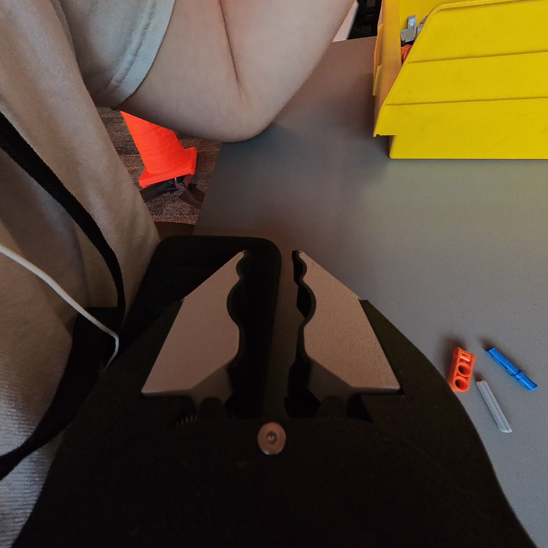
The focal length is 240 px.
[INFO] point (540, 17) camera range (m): 0.12
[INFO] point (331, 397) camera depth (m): 0.06
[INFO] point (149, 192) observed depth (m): 1.26
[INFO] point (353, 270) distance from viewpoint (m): 0.17
